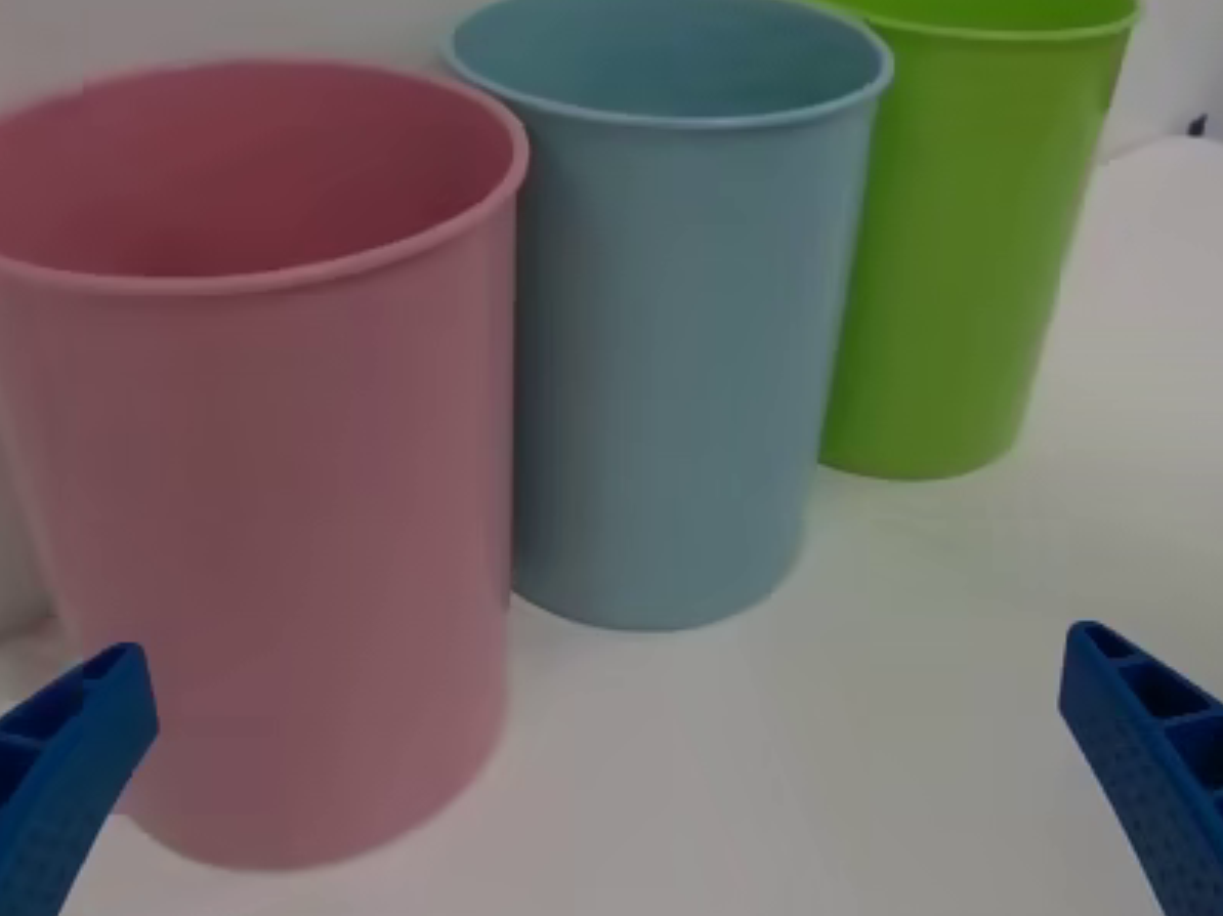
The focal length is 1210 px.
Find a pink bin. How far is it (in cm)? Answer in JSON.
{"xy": [259, 474], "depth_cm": 31.4}
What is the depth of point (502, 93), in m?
0.394
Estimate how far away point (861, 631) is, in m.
0.499
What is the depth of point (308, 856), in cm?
39.3
